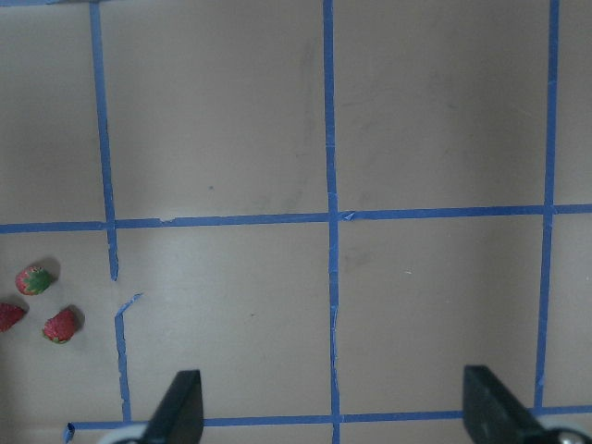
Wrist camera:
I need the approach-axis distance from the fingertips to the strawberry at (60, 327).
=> 28.9cm forward.
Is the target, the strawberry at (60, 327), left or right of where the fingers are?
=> From what I can see, left.
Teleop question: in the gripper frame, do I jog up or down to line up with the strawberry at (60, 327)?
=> It's down in the gripper's frame.
